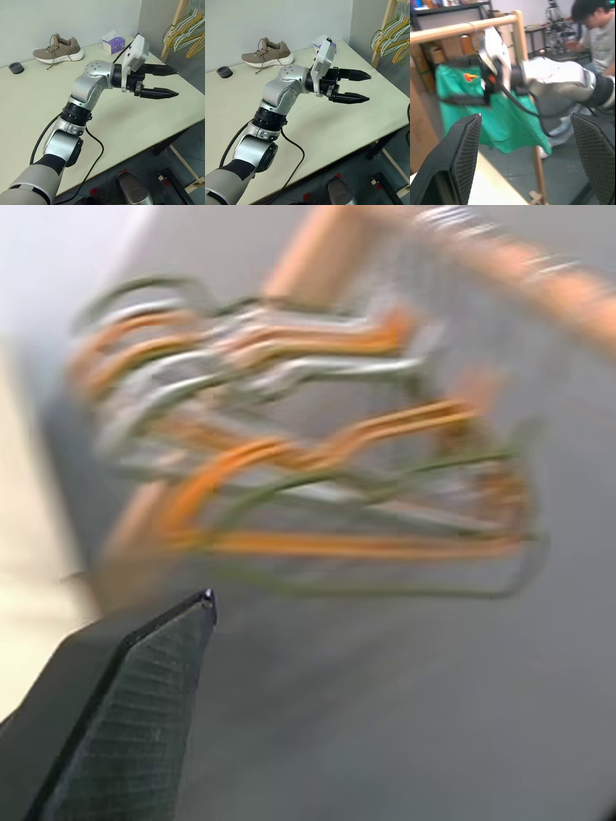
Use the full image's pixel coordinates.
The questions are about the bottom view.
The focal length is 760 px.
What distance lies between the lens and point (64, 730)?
6.8 centimetres

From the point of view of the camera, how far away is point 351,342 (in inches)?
15.53

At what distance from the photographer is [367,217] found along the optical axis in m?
0.437

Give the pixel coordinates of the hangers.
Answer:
(323, 484)

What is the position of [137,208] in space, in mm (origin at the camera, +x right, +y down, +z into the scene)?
(-164, -298, 761)

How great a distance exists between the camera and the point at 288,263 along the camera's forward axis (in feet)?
1.499

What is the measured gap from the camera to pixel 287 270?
45.7cm

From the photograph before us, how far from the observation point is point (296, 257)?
0.453m

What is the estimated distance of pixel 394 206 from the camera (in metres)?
0.397

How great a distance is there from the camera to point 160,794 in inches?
3.33
